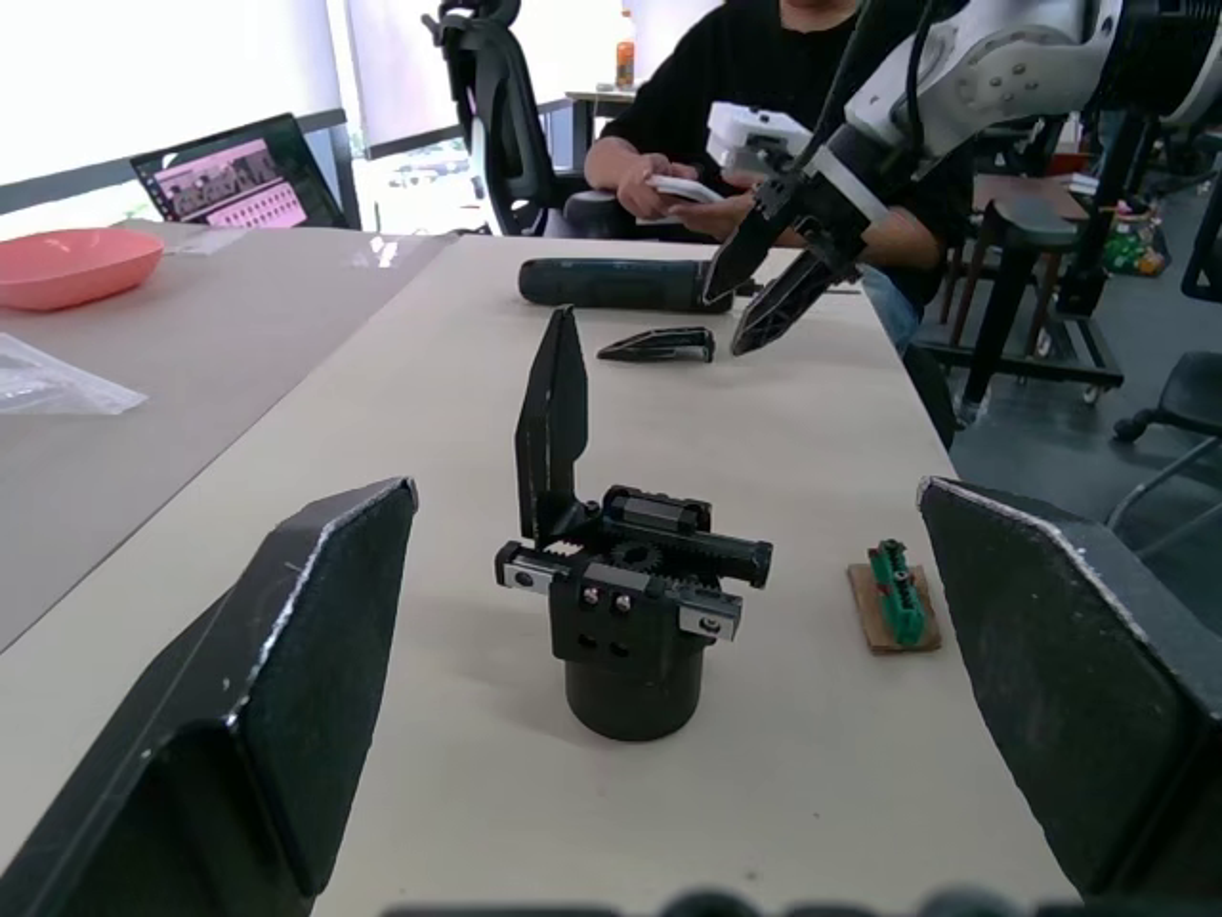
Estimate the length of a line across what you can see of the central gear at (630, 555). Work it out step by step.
Actual size: about 1.6 cm
Opposite edges: (611, 551), (660, 561)
Size in the image = sqrt((660 - 611)^2 + (561 - 551)^2) = 50 px
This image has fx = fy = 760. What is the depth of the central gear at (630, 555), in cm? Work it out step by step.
Distance from the camera = focal length * actual size / size in the image = 760 * 1.6 / 50 = 24.3 cm
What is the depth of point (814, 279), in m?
0.44
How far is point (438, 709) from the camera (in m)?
0.26
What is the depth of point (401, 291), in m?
0.65
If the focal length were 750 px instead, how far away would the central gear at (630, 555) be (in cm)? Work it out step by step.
Distance from the camera = focal length * actual size / size in the image = 750 * 1.6 / 50 = 24.0 cm
